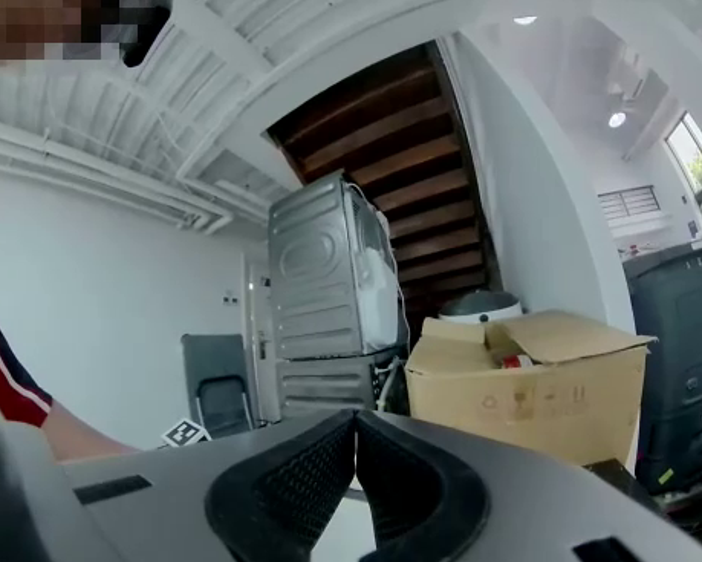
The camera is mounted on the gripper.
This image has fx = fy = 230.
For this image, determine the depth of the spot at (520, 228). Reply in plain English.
Somewhere near 112.9 centimeters.
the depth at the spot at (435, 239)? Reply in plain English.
199.8 centimeters.
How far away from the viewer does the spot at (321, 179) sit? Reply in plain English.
It's 105.8 centimeters away.
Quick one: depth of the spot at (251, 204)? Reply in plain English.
I'd say 205.5 centimeters.
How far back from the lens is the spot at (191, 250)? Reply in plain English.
Around 209.1 centimeters.
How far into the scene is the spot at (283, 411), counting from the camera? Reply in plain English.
Maybe 98.9 centimeters.
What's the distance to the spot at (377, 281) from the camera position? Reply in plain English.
Looks like 101.3 centimeters.
